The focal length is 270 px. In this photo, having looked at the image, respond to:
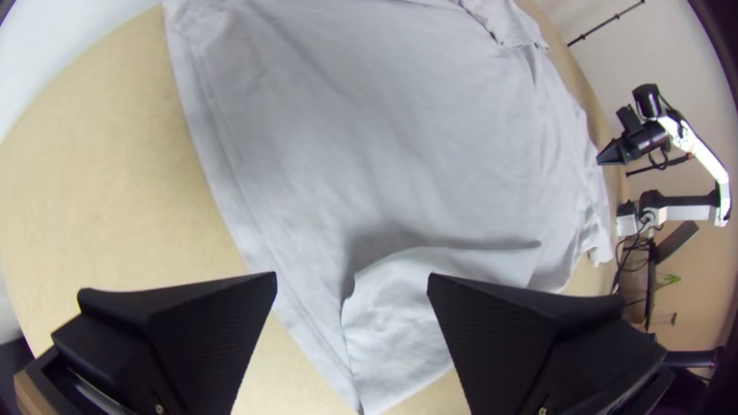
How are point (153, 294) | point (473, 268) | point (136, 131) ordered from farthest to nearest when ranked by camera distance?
point (473, 268) → point (136, 131) → point (153, 294)

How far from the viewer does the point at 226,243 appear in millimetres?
160

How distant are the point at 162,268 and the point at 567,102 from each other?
649 mm

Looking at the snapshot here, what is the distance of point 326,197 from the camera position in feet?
0.607

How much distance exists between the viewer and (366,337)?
0.179m

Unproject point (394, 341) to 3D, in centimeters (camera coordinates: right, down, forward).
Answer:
(3.3, 10.2, 18.7)

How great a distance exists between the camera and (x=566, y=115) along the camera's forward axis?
34.6 cm

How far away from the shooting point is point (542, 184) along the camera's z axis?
0.907 feet

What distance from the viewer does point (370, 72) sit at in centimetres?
21.1

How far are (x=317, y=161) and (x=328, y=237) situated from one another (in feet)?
0.176

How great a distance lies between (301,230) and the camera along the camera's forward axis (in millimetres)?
176

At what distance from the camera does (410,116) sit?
21.9 cm

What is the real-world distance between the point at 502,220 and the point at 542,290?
0.384 ft

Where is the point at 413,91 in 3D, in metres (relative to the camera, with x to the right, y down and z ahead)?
(0.056, -0.110, 0.224)

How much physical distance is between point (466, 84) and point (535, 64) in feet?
0.819

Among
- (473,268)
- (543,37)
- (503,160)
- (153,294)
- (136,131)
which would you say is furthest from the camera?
(543,37)

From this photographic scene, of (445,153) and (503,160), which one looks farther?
(503,160)

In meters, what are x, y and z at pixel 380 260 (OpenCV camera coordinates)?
(0.021, 0.037, 0.190)

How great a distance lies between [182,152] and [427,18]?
30.5cm

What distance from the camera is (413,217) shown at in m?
0.205

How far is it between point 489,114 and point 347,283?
238 mm

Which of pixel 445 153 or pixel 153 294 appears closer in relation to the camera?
pixel 153 294

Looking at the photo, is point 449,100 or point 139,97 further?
point 449,100
